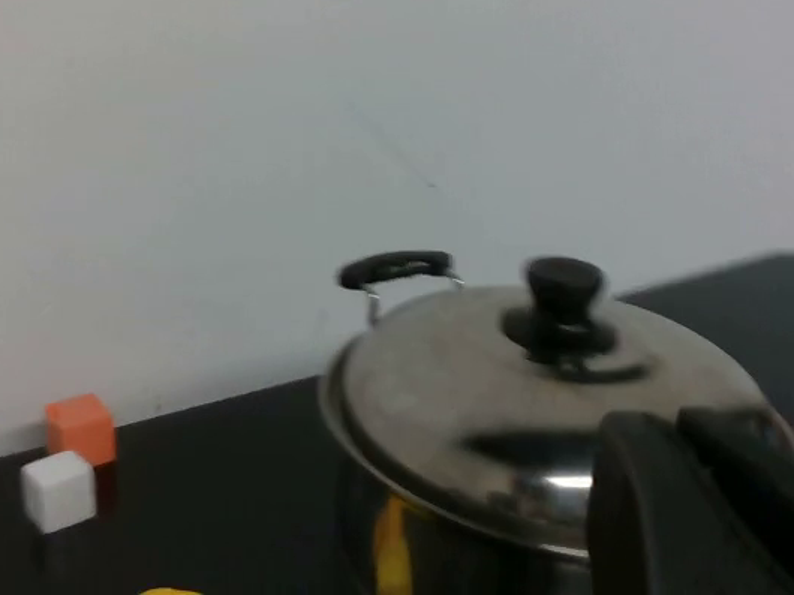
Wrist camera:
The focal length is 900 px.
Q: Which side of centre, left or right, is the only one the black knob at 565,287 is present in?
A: Right
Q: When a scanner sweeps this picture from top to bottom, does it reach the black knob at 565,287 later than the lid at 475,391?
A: No
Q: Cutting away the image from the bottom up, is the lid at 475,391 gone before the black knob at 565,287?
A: Yes
